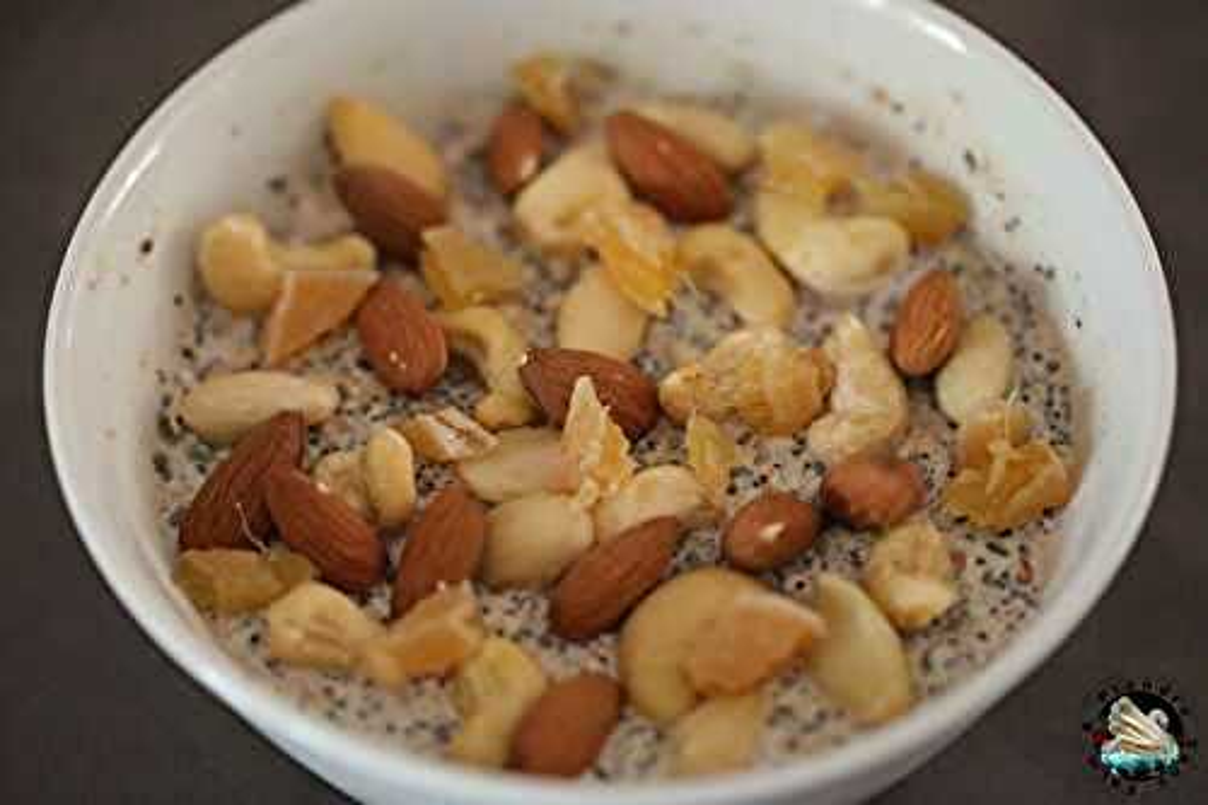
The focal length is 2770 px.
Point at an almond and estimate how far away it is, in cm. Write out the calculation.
Location: (607, 385)
Endpoints: (520, 366), (658, 407)
Span in the image = sqrt((658 - 520)^2 + (407 - 366)^2) = 144 px
Actual span ≈ 2.1 cm
Distance from the camera = focal length * actual span / span in the image = 2770 * 2.1 / 144 = 40.4 cm
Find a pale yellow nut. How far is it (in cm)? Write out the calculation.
Location: (254, 402)
Endpoints: (179, 412), (339, 392)
Span in the image = sqrt((339 - 179)^2 + (412 - 392)^2) = 161 px
Actual span ≈ 2.3 cm
Distance from the camera = focal length * actual span / span in the image = 2770 * 2.3 / 161 = 39.6 cm
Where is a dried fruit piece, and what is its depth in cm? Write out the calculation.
Location: (752, 383)
Endpoints: (660, 387), (829, 378)
Span in the image = sqrt((829 - 660)^2 + (387 - 378)^2) = 169 px
Actual span ≈ 2.5 cm
Distance from the camera = focal length * actual span / span in the image = 2770 * 2.5 / 169 = 41.0 cm
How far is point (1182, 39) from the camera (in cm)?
50.4
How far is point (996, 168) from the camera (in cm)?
42.9
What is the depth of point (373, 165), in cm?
43.8
